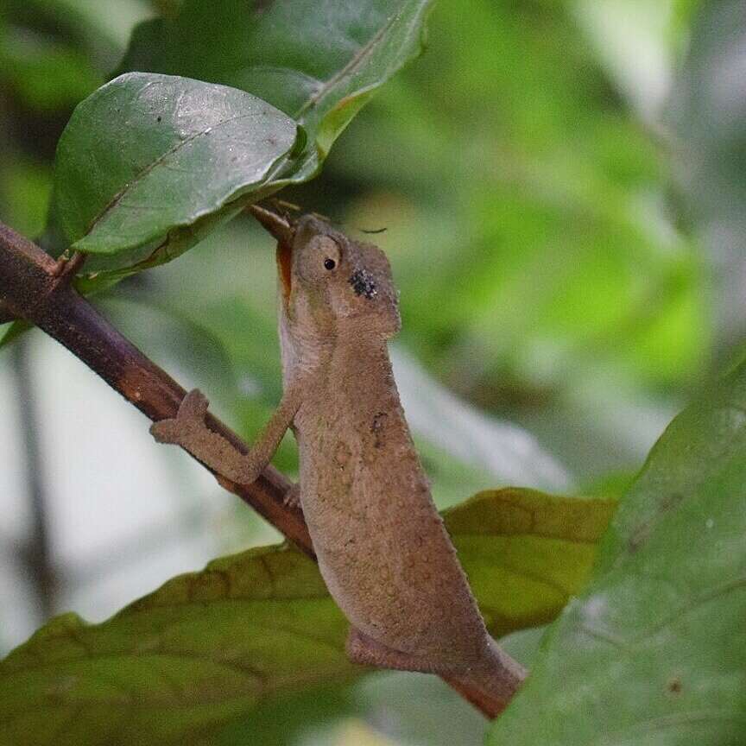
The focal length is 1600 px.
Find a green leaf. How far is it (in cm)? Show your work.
Pixel: (162, 164)
Opposite edges: (55, 212), (280, 112)
Size in pixels = √((280 − 55)² + (212 − 112)²) = 246 px
True size ≈ 2.5 cm
Depth = focal length × true size ÷ size in pixels = 1600 × 2.5 ÷ 246 = 16.3 cm
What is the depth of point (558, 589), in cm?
20.5
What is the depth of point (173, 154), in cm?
16.1
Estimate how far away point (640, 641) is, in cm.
15.4
